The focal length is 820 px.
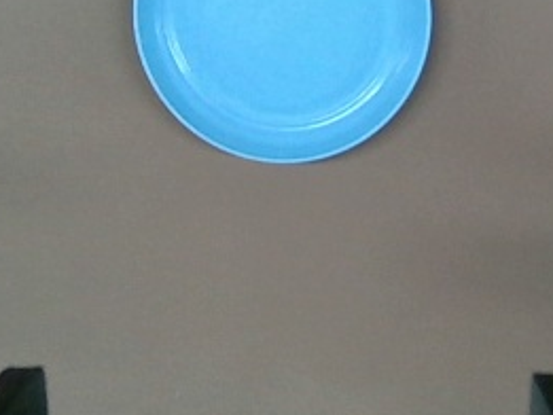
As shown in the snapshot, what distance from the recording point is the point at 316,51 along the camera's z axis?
55.7 centimetres

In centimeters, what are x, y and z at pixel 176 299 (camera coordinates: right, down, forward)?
(-7.3, 6.7, 63.8)

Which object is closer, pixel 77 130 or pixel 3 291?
pixel 77 130

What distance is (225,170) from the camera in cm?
60.0

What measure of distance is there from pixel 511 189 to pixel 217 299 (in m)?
0.23

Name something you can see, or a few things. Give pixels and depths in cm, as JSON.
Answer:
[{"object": "blue plate", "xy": [284, 17], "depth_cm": 55.2}]

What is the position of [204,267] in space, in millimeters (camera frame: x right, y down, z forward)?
(-52, 43, 627)

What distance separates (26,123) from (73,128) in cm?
3.4

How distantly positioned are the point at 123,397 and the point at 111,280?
97 millimetres

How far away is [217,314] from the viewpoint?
25.15 inches

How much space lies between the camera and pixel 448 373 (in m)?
0.64

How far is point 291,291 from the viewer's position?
626 mm

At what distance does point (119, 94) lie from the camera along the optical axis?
0.59 meters

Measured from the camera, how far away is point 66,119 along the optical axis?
60.1 cm

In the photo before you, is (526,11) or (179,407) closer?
(526,11)

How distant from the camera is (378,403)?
0.65 m

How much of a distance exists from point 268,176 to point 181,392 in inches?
7.40

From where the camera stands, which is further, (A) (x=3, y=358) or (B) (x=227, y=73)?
(A) (x=3, y=358)
